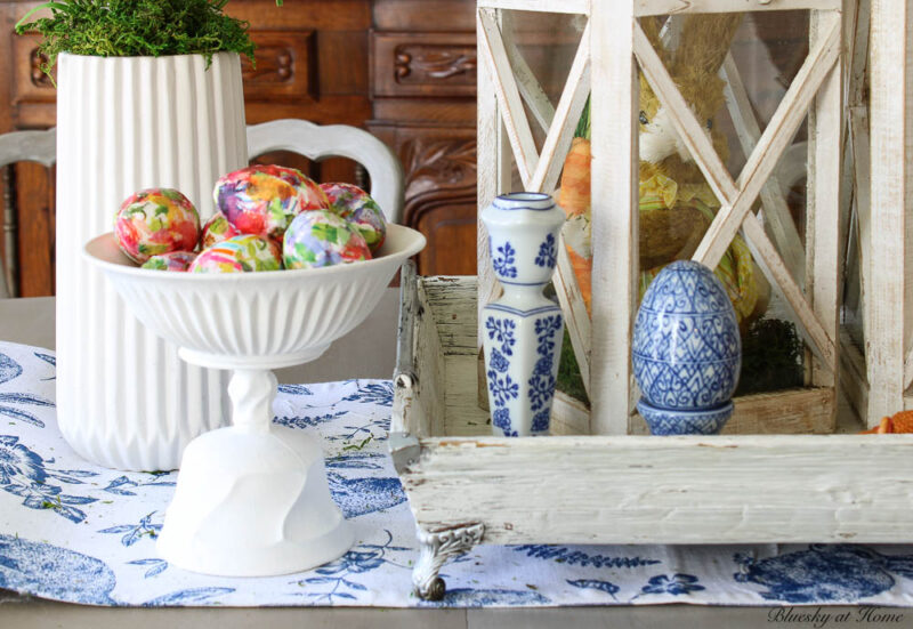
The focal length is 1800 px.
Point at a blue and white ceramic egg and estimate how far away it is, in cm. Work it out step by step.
Pixel: (686, 341)
Edges: (685, 260), (688, 411)
Size in pixels = sqrt((688 - 685)^2 + (411 - 260)^2) = 151 px
Actual size: about 8.0 cm
Depth = focal length * actual size / size in pixels = 1800 * 8.0 / 151 = 95.4 cm
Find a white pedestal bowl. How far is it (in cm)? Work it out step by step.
Pixel: (253, 458)
Edges: (247, 574), (257, 273)
Size in pixels = sqrt((257 - 247)^2 + (574 - 273)^2) = 301 px
Actual size: about 16.1 cm
Depth = focal length * actual size / size in pixels = 1800 * 16.1 / 301 = 96.3 cm
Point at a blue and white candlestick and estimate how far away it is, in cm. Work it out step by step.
Pixel: (522, 313)
Edges: (519, 434), (524, 192)
Size in pixels = sqrt((524 - 519)^2 + (434 - 192)^2) = 242 px
Actual size: about 13.7 cm
Depth = focal length * actual size / size in pixels = 1800 * 13.7 / 242 = 101.9 cm
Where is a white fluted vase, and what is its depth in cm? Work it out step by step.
Pixel: (94, 183)
Edges: (121, 467), (148, 59)
Size in pixels = sqrt((148 - 121)^2 + (467 - 59)^2) = 409 px
Actual size: about 25.0 cm
Depth = focal length * actual size / size in pixels = 1800 * 25.0 / 409 = 110.0 cm
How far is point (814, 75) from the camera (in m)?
1.062
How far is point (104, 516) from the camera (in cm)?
104.0
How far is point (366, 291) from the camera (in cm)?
94.6
